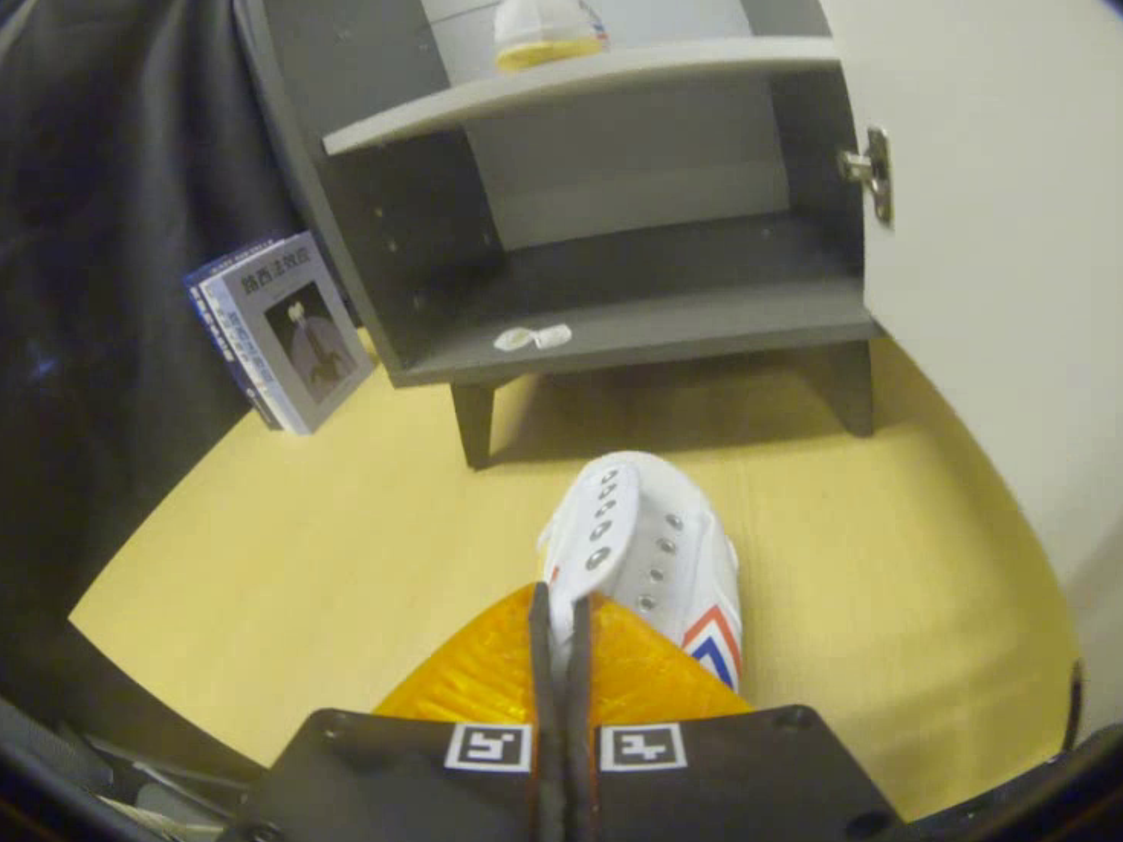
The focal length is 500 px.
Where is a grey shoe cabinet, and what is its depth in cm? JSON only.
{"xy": [630, 329], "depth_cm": 32.3}
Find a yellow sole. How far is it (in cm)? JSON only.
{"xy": [544, 54], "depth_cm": 22.0}
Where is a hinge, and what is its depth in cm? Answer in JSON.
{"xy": [871, 173], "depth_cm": 21.3}
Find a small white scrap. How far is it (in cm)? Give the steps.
Pixel: (526, 336)
Opposite edges: (493, 341), (571, 335)
Size in pixels = √((571 − 493)² + (341 − 335)²) = 78 px
True size ≈ 5.7 cm
Depth = focal length × true size ÷ size in pixels = 500 × 5.7 ÷ 78 = 36.5 cm
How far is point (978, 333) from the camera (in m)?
0.152
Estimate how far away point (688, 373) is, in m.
0.473
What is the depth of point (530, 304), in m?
0.409
